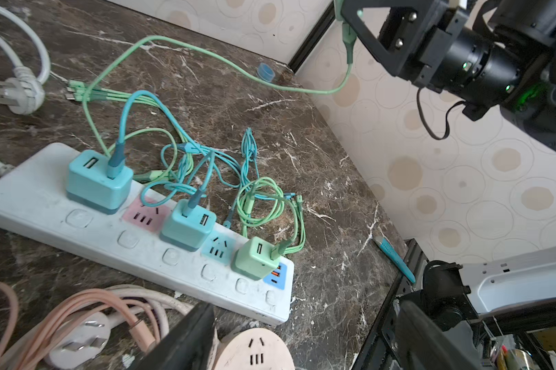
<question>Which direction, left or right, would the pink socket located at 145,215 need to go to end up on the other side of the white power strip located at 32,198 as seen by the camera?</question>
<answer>Left.</answer>
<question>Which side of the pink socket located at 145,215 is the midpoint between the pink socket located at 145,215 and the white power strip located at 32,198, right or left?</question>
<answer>Left.</answer>
